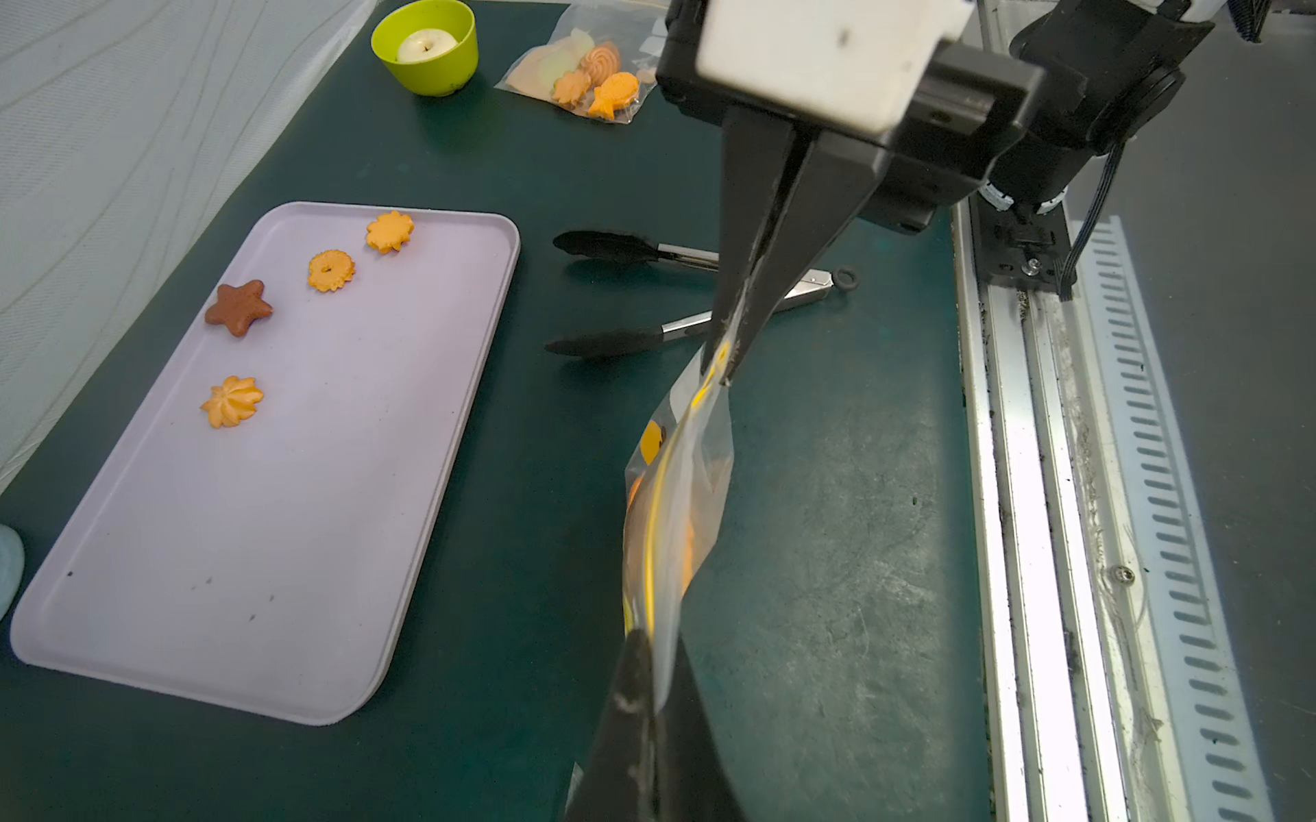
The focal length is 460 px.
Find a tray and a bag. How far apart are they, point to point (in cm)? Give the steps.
Tray: pixel (226, 577), depth ~ 31.8 cm
Bag: pixel (591, 72), depth ~ 49.8 cm
Difference in the image plane ~ 50.0 cm
Depth difference = 49.8 - 31.8 = 18.0 cm
Distance = sqrt(difference in the image plane**2 + depth difference**2) = sqrt(50.0**2 + 18.0**2) = 53.1 cm
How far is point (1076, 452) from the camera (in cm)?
31.6
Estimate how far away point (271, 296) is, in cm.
41.9
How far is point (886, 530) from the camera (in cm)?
30.3
